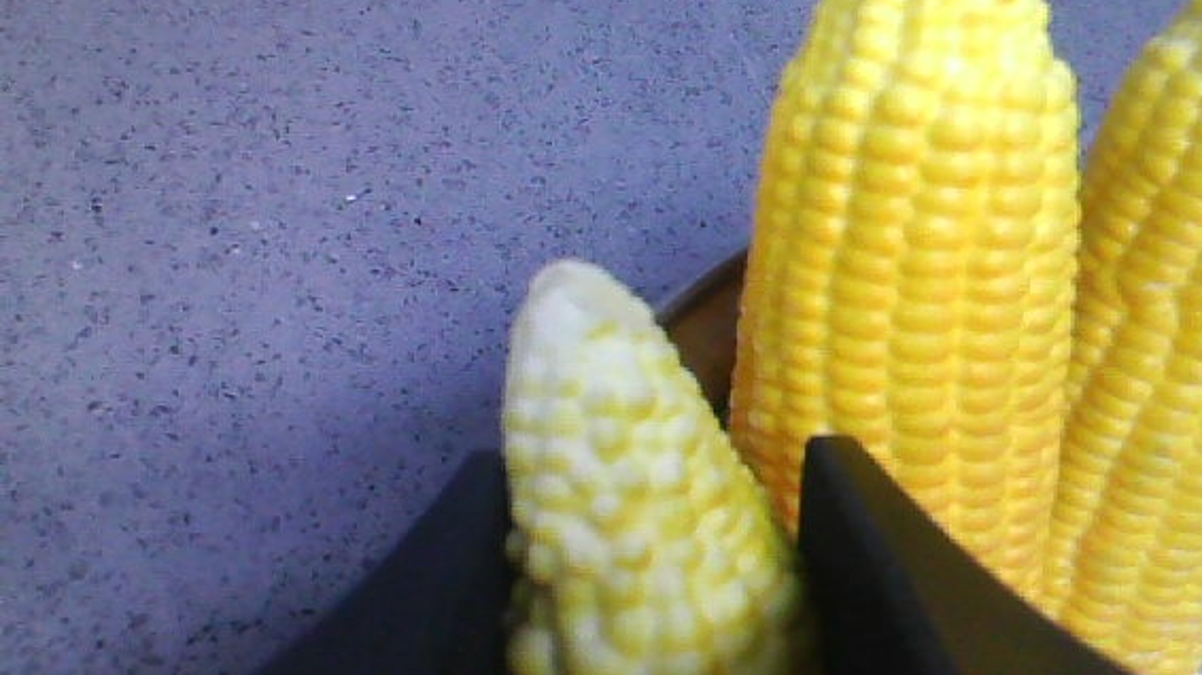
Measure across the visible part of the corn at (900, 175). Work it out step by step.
Physical span ≈ 4.0 cm
Opposite edges: (762, 160), (1074, 196)
Apparent span = √((1074 − 762)² + (196 − 160)²) = 314 px
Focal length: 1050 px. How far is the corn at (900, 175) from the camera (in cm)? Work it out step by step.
Distance from the camera = focal length × physical span ÷ apparent span = 1050 × 4.0 ÷ 314 = 13.4 cm
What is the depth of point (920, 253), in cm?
13.1
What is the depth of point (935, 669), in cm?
7.5
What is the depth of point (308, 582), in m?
0.26
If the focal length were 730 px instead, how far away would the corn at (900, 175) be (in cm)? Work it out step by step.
Distance from the camera = focal length × physical span ÷ apparent span = 730 × 4.0 ÷ 314 = 9.3 cm
